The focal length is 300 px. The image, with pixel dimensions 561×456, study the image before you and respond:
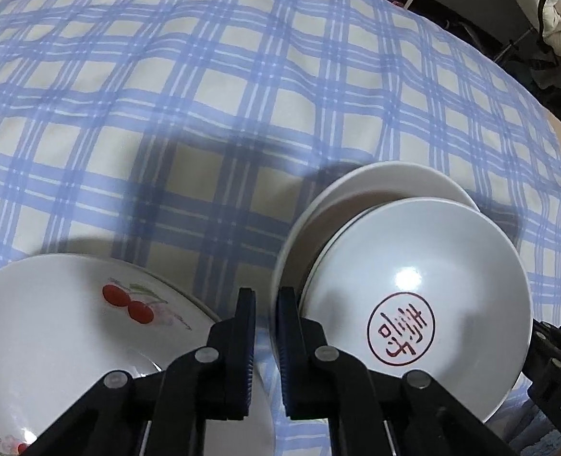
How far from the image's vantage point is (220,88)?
0.173 meters

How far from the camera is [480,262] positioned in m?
0.137

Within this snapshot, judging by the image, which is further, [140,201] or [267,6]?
[267,6]

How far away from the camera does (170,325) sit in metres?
0.127

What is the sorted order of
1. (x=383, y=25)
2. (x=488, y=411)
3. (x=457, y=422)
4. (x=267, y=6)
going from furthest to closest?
(x=383, y=25), (x=267, y=6), (x=488, y=411), (x=457, y=422)

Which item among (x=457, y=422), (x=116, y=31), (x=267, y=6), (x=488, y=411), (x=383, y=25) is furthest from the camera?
(x=383, y=25)

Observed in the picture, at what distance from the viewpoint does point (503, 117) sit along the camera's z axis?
0.242m

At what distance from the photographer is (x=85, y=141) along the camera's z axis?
0.146m

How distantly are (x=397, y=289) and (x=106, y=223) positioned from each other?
16.4 centimetres

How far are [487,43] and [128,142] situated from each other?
152.9 centimetres

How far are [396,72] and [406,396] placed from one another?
23.8 cm

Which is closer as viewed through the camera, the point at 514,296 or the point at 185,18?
the point at 514,296

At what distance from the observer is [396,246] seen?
5.59 inches

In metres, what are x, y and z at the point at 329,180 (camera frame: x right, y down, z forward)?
(0.030, -0.028, 0.176)

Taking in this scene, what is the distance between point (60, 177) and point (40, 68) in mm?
111

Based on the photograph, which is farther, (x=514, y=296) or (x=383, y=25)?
(x=383, y=25)

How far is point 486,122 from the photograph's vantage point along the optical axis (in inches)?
9.11

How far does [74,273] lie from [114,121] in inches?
3.71

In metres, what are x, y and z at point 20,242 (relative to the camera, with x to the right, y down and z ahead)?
(-0.160, 0.010, 0.131)

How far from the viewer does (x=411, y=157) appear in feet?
0.638

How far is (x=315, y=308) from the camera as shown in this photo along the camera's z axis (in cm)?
12.9

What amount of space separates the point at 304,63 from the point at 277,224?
0.413ft

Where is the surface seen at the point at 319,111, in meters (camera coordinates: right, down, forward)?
(0.027, -0.078, 0.188)
